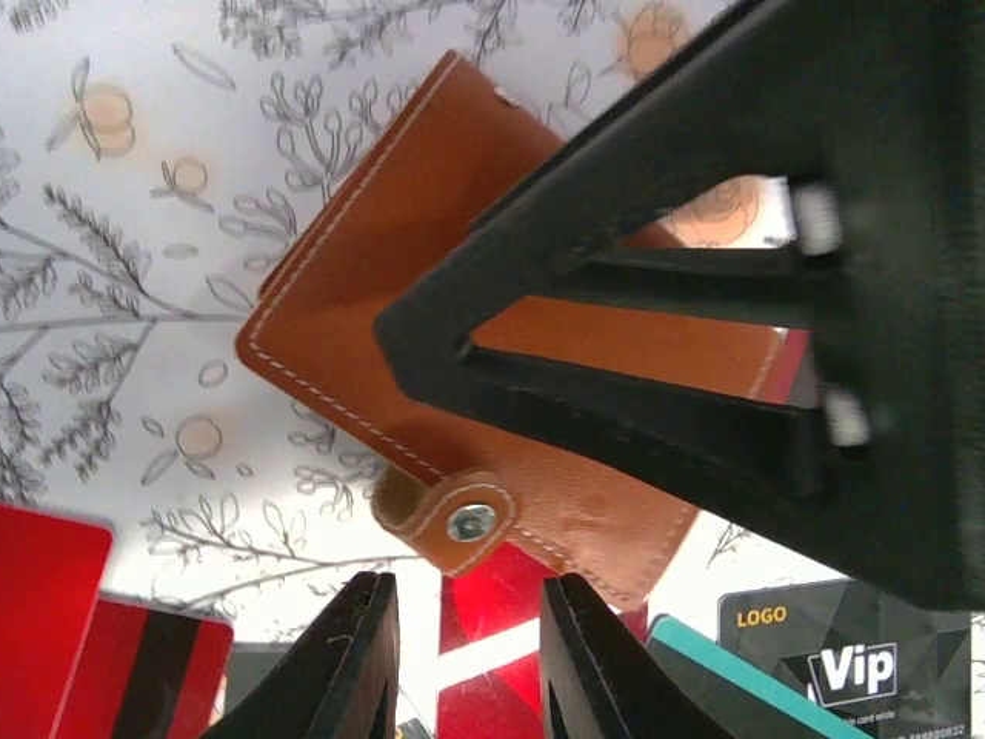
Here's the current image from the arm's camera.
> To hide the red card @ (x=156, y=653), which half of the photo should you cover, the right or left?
Left.
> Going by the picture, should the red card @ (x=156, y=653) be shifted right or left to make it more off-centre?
Left.
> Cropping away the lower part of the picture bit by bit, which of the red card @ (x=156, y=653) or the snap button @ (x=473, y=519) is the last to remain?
The snap button.
